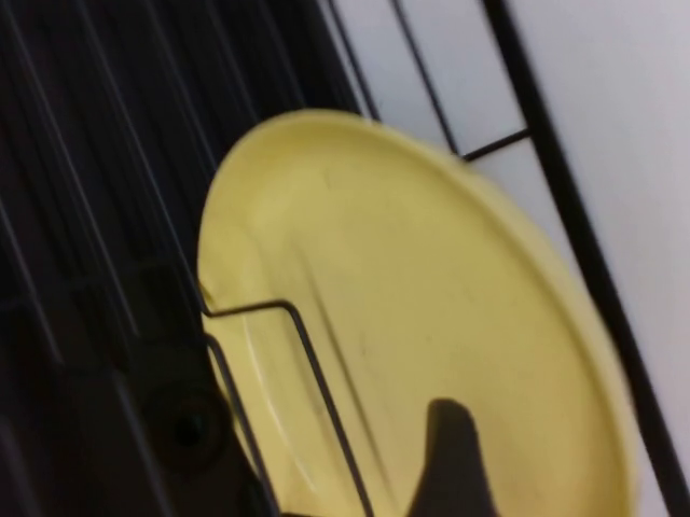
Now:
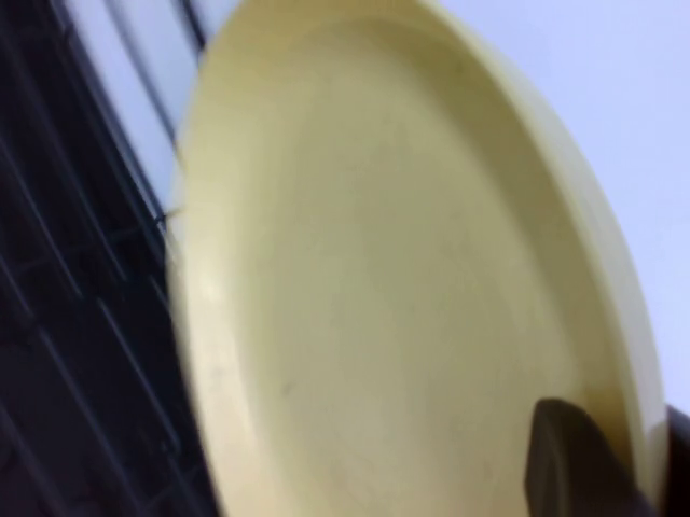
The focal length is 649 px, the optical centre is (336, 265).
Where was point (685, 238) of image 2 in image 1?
out of view
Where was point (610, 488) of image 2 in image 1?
on the gripper
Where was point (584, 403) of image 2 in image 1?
moved
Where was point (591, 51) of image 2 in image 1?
out of view
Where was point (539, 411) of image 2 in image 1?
on the gripper
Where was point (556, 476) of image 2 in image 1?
on the gripper
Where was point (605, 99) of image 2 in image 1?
out of view
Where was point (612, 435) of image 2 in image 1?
on the gripper
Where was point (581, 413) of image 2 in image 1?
on the gripper
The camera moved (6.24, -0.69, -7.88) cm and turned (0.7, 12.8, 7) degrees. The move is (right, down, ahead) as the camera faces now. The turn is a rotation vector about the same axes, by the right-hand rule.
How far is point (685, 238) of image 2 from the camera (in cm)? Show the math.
Same point in image 1: out of view, so can't triangulate
Estimated depth ≈ 23.3 cm
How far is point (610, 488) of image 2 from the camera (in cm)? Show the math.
Same point in image 1: it moves with the camera, so can't triangulate
Estimated depth ≈ 8.4 cm
